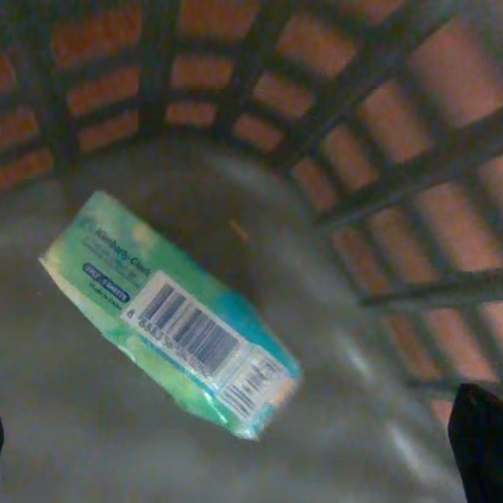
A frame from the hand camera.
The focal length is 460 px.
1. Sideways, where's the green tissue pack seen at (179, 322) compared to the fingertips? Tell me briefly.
Estimate: 1.3 centimetres left.
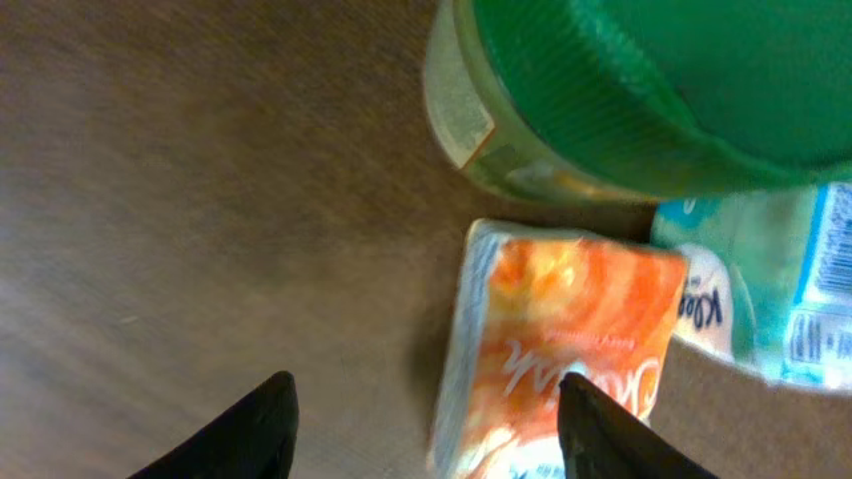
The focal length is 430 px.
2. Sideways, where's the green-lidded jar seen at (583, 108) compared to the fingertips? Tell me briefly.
Estimate: 1.9 centimetres right.
